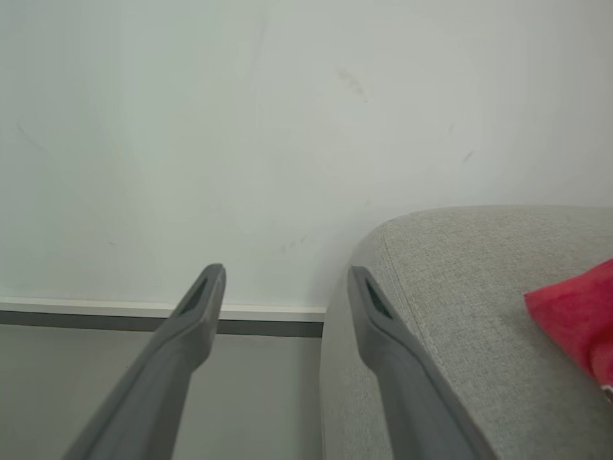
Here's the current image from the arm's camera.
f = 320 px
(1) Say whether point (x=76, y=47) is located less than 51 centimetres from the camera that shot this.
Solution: yes
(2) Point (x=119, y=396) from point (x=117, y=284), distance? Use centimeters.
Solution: 55.6
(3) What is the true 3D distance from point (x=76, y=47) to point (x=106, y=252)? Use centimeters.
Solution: 29.2
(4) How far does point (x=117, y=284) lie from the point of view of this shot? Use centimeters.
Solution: 52.1
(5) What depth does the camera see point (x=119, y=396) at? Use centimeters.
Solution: 5.7
